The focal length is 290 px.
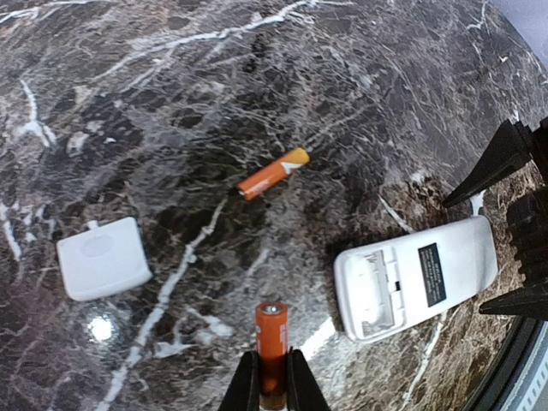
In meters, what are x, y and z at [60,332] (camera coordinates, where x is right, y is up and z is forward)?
(-0.116, -0.071, 0.126)

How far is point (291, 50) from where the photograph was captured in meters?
0.191

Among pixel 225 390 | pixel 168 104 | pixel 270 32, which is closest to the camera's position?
pixel 225 390

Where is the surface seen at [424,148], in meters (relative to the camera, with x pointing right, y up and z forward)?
(0.118, 0.043, 0.196)

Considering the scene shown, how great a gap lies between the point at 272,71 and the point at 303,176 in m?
0.076

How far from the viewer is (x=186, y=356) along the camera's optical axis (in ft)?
0.454

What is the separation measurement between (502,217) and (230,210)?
23.1 cm

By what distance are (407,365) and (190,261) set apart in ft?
0.502

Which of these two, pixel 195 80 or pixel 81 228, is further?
pixel 195 80

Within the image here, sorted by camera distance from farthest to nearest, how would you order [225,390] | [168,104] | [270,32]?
[270,32] → [168,104] → [225,390]

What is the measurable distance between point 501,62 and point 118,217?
1.447 ft

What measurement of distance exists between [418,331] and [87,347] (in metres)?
0.202

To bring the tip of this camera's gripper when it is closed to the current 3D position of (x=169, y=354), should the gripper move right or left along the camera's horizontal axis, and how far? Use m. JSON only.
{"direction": "left", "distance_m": 0.054}

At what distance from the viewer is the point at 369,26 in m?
0.215

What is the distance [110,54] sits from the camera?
16.5 centimetres

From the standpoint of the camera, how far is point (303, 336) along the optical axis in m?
0.152

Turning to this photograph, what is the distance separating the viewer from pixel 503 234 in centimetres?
19.8

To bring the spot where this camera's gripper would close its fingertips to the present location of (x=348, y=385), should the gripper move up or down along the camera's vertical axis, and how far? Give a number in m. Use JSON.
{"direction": "down", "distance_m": 0.054}

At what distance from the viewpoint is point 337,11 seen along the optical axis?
21.2cm

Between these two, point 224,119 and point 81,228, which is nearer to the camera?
point 81,228

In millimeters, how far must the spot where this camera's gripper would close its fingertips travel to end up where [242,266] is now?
67

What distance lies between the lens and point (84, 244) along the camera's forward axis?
5.34 inches

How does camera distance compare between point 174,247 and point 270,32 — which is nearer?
point 174,247

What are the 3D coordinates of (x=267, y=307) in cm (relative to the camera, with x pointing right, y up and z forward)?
(0.0, -3.1, 8.7)

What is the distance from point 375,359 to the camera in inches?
6.16

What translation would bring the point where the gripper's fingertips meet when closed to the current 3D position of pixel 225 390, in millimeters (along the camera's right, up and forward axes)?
(-25, -46, 46)

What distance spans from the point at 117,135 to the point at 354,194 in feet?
0.485
